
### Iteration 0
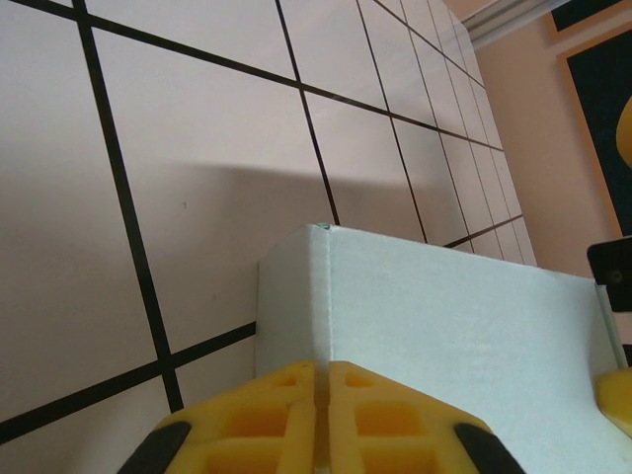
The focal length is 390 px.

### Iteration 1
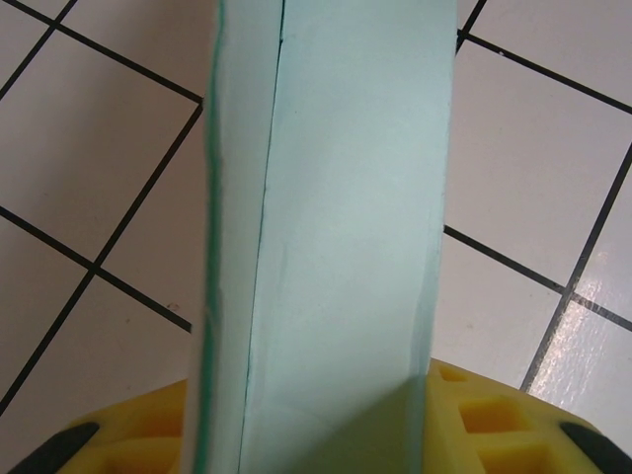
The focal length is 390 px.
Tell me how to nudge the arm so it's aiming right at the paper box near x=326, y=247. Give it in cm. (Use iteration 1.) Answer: Needs 0.1 centimetres right and 3.9 centimetres up to point at the paper box near x=326, y=247.
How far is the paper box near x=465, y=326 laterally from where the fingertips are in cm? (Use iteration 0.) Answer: Roughly 4.9 centimetres right.
